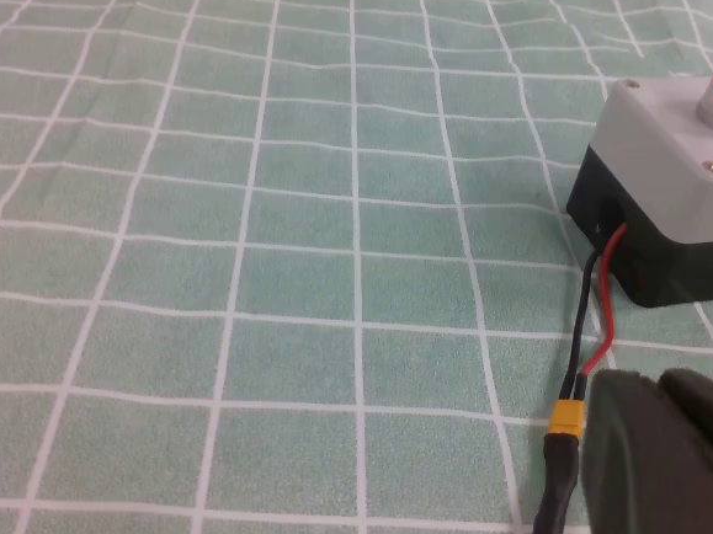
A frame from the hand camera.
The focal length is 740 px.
[request] How far does the spot at pixel (665, 533) lie from the point of view of this shot (centimetres)?
[reply] 7
[request] Distance between the spot at pixel (271, 185) and the spot at pixel (113, 127) please
[centimetres]
[reply] 9
[request] How far from the spot at pixel (235, 37) is the spot at pixel (116, 127) (centimetres)?
[reply] 12
[request] The spot at pixel (209, 480) or the spot at pixel (235, 37), farther from camera?
[reply] spot at pixel (235, 37)
[request] Compare the spot at pixel (378, 420) with the spot at pixel (271, 185): which one is closer to the camera?
[reply] spot at pixel (378, 420)
